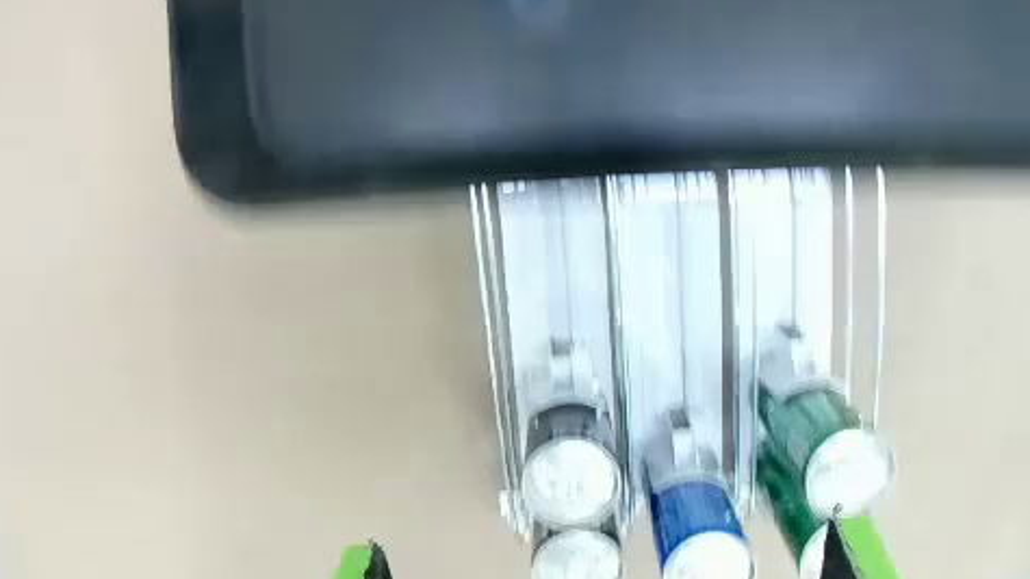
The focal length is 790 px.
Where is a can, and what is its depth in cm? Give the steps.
Location: (575, 564)
Opposite edges: (531, 566), (622, 563)
Size in the image = √((622 − 531)² + (566 − 563)²) = 91 px
Actual size ≈ 5.0 cm
Depth = focal length × actual size ÷ size in the image = 790 × 5.0 ÷ 91 = 43.4 cm
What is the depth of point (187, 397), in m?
0.531
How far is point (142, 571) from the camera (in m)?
0.575
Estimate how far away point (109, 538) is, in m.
0.568
